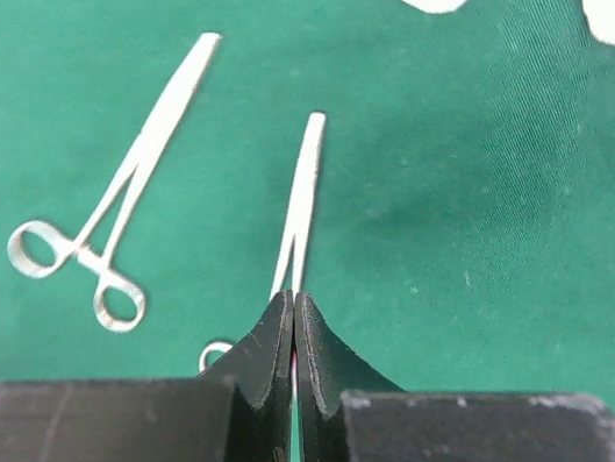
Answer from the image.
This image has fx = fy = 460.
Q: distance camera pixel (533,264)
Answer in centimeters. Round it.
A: I'd estimate 17 centimeters.
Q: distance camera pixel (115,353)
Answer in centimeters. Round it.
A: I'd estimate 23 centimeters.
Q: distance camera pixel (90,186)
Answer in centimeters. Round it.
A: I'd estimate 19 centimeters.
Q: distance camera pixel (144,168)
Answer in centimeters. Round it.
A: I'd estimate 18 centimeters.
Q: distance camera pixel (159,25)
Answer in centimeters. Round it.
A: I'd estimate 16 centimeters.
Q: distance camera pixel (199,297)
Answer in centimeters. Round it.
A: I'd estimate 20 centimeters.
